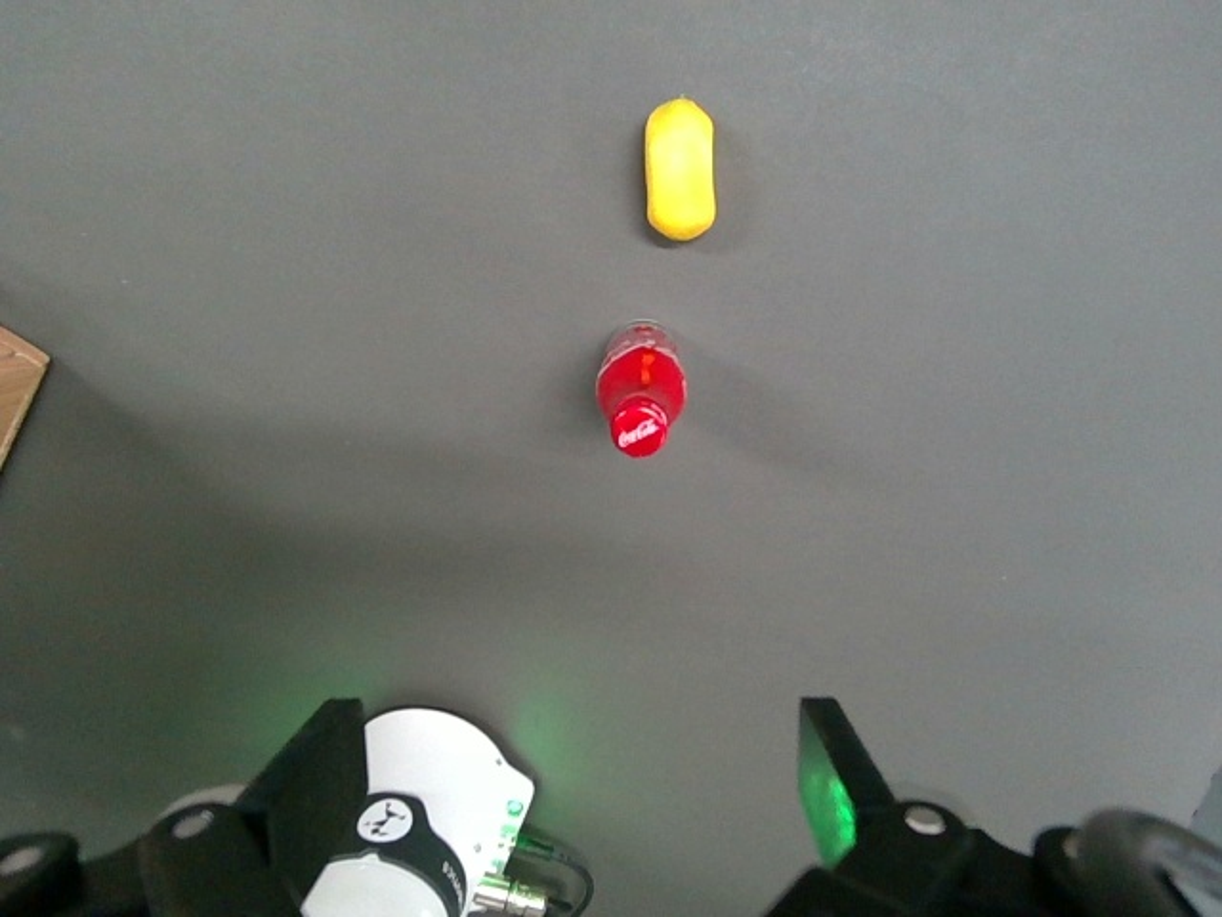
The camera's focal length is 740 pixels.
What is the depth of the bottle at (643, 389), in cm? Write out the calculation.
Real span ≈ 4.9 cm
Endpoints: (596, 389), (684, 389)
Span in pixels = 684 − 596 = 88 px
Depth = focal length × real span / span in pixels = 740 × 4.9 / 88 = 41.2 cm
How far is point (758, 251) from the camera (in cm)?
50.1
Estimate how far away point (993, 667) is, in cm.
60.6
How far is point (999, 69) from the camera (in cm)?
46.2
